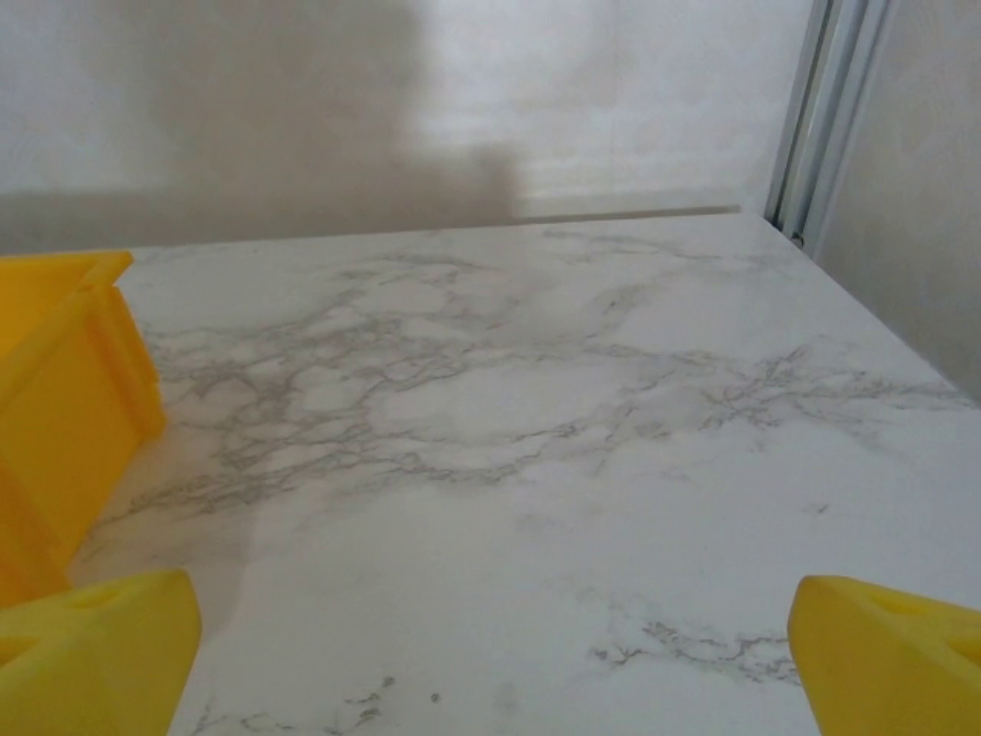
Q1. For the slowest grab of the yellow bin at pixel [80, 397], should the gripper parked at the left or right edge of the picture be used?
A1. right

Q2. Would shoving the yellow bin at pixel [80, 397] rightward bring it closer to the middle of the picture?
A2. yes

